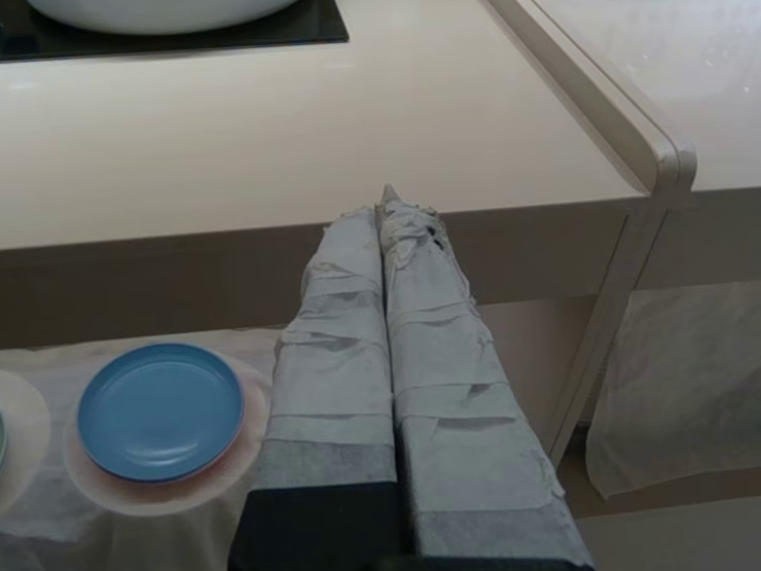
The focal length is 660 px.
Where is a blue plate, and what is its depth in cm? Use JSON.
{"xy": [159, 418], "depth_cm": 77.3}
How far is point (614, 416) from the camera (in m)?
0.774
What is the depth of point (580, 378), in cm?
57.7
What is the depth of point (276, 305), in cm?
44.9
